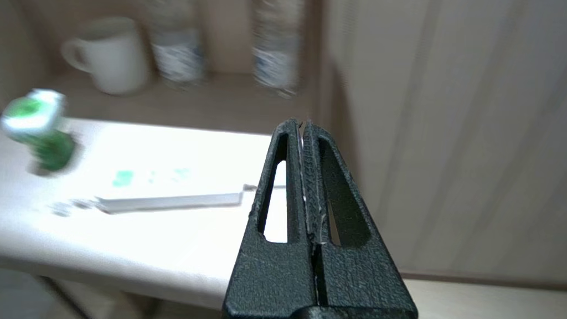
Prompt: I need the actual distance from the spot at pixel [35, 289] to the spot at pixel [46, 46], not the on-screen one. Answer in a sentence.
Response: The real-world distance between the spot at pixel [35, 289] and the spot at pixel [46, 46] is approximately 0.953 m.

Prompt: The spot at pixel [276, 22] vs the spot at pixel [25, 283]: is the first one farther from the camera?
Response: no

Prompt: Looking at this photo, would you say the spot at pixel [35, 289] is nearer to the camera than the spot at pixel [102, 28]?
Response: no

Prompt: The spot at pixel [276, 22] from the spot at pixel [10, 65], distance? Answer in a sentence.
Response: The actual distance between the spot at pixel [276, 22] and the spot at pixel [10, 65] is close to 0.406 m.

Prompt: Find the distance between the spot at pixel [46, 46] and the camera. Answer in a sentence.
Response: Seen from the camera, the spot at pixel [46, 46] lies at a depth of 0.572 m.

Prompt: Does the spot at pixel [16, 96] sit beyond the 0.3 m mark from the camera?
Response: yes

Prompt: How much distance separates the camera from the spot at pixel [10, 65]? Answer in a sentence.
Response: The spot at pixel [10, 65] appears at a camera distance of 0.509 m.

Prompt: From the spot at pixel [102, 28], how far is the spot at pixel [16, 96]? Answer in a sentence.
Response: Between the spot at pixel [102, 28] and the spot at pixel [16, 96], the distance is 0.169 m.

